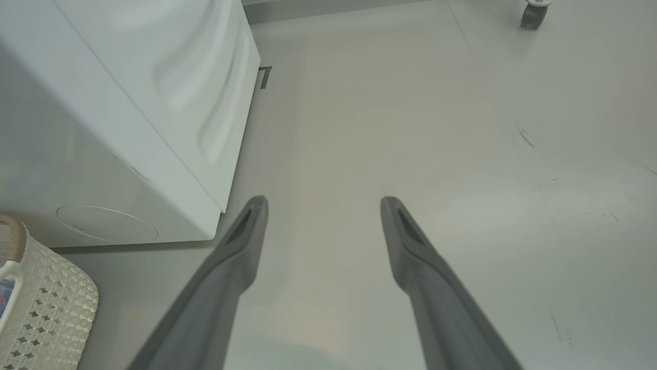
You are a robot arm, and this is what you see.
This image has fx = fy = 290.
- Say whether the spot at pixel (48, 289) sits closer to the lens than the spot at pixel (9, 75) does. Return a boolean.
- False
- Let me know the depth of the spot at pixel (28, 19).
- 6.4 inches
- Locate a washing machine and estimate the distance from the camera (inches).
- (113, 85), 9.0 inches
